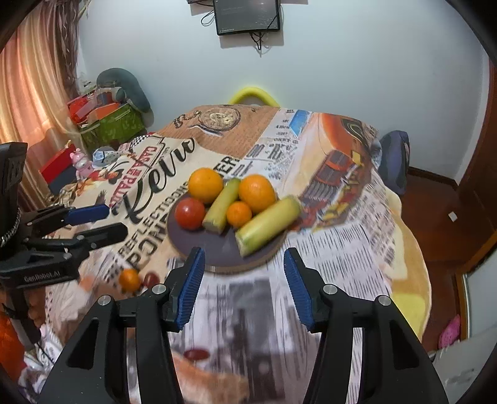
For a two-finger grasp, how wide is the small orange? [metres]
~0.038m
Depth reading at the small orange? [metres]
~0.273m
